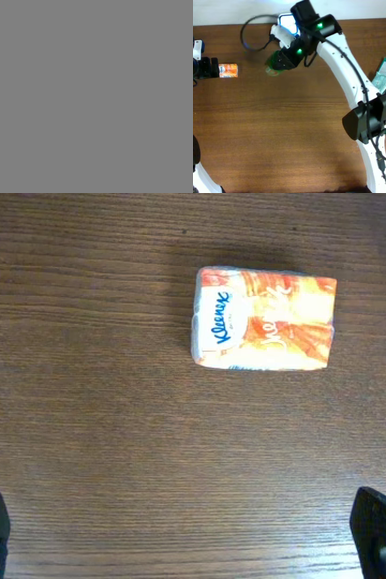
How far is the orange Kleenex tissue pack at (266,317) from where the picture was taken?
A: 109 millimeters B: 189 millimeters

B

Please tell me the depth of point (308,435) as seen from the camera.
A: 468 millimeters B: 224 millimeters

B

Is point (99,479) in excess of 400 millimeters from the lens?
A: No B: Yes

A

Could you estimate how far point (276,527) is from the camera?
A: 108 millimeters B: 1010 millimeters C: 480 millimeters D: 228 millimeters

D

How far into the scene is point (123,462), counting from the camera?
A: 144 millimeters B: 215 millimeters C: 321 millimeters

B

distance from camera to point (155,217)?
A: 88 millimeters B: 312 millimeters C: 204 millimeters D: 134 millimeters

C

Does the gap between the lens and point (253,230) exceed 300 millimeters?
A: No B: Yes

A

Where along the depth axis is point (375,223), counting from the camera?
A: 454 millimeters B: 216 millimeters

B

